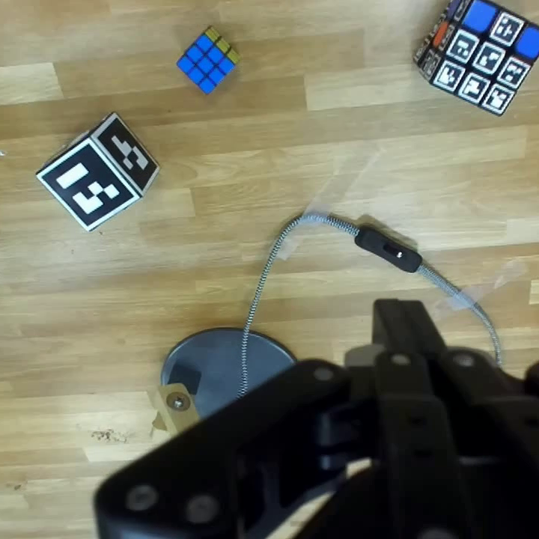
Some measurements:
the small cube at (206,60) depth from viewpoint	36.5 centimetres.
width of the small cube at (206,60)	3.5 centimetres.
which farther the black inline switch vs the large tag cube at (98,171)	The black inline switch.
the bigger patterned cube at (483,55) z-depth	34.0 centimetres.
